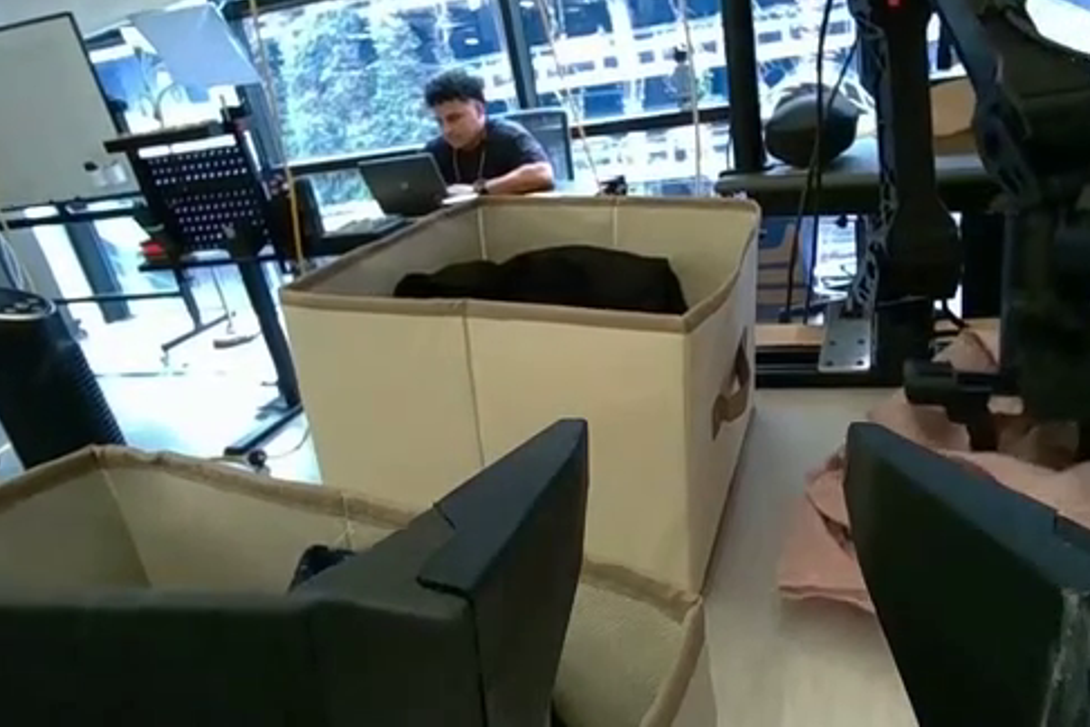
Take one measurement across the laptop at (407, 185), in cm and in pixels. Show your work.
True size ~ 27.6 cm
Opposite edges: (370, 192), (443, 180)
Apparent size = sqrt((443 - 370)**2 + (192 - 180)**2) = 74 px
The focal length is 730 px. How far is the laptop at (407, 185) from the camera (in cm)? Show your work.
Distance = focal length * true size / apparent size = 730 * 27.6 / 74 = 272.3 cm
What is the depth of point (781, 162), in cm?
114.0
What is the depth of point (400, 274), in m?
0.61
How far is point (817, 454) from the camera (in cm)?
63.5
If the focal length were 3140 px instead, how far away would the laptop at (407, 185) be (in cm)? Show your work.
Distance = focal length * true size / apparent size = 3140 * 27.6 / 74 = 1171.1 cm
